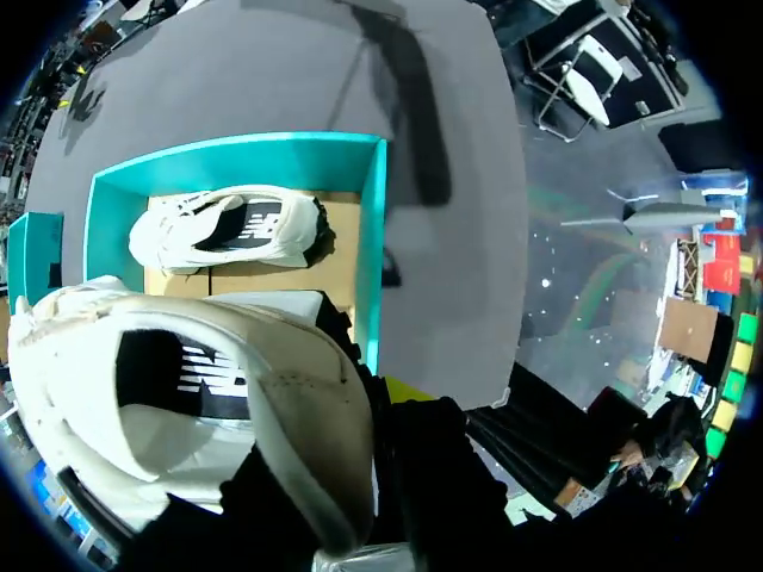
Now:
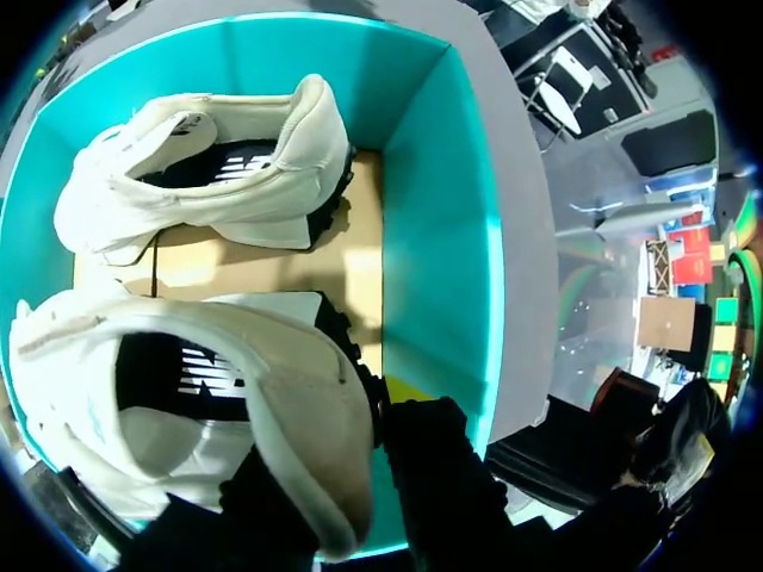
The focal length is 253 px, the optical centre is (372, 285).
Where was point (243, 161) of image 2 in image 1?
[262, 217]
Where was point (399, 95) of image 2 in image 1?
[356, 167]
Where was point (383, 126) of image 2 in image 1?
[354, 181]
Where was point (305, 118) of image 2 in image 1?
[282, 227]
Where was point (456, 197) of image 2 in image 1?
[369, 258]
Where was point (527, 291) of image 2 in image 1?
[488, 295]
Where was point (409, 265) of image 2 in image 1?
[362, 284]
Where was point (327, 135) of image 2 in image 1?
[298, 226]
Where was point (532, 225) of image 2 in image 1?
[501, 238]
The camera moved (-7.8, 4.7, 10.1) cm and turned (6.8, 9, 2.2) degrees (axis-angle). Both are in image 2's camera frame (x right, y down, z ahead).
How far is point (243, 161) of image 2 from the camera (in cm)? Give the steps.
In image 1: (262, 217)
Lens distortion: too large to triangulate
Depth ≈ 14.7 cm
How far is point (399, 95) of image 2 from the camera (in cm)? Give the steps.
In image 1: (356, 167)
Lens distortion: too large to triangulate
Depth ≈ 14.5 cm
